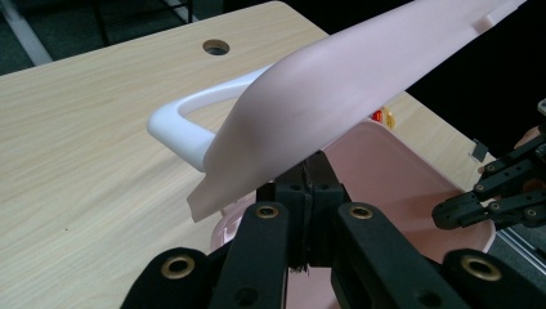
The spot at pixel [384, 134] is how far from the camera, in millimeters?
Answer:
294 millimeters or so.
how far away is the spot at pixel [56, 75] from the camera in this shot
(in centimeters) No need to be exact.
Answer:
That's 41 centimeters.
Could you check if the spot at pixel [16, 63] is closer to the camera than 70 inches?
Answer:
Yes.
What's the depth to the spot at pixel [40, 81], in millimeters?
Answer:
394 millimeters.
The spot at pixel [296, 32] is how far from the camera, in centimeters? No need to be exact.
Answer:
The depth is 60 centimeters.
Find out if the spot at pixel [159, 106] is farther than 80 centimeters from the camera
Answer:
No.
